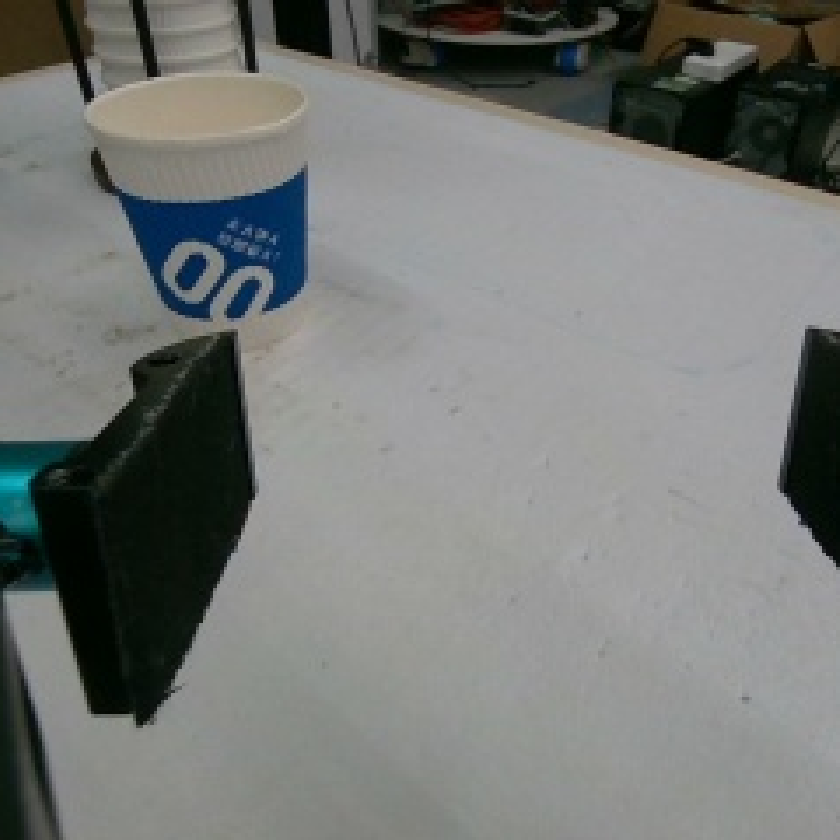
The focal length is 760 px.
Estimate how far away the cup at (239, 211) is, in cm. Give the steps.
Physical size ≈ 6.4 cm
Endpoints: (127, 211), (306, 211)
Size in pixels = 306 - 127 = 179 px
Depth = focal length · physical size / size in pixels = 760 · 6.4 / 179 = 27.2 cm
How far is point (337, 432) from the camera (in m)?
0.274
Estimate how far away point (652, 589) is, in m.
0.223
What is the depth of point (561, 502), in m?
0.249
